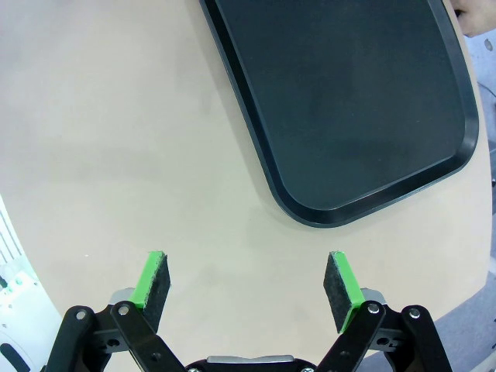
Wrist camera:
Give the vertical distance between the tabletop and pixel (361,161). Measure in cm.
0.0
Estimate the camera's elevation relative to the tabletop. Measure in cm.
25.3
